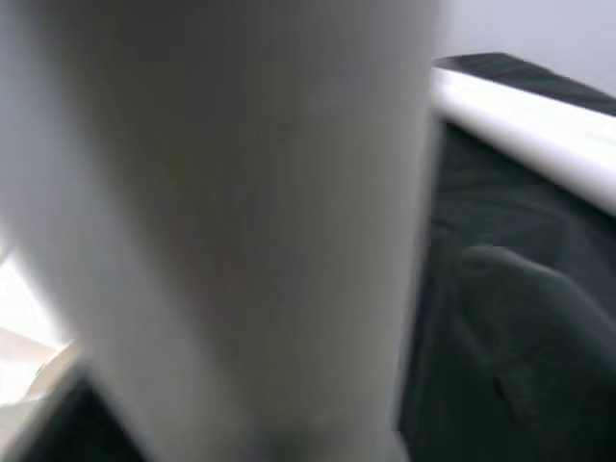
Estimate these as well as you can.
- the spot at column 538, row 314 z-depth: 2.5 inches.
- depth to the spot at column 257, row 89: 1.7 inches.
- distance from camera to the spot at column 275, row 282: 2.1 inches.
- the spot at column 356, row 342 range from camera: 2.5 inches.
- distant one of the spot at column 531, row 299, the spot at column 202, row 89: The spot at column 531, row 299.
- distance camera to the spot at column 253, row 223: 1.9 inches.
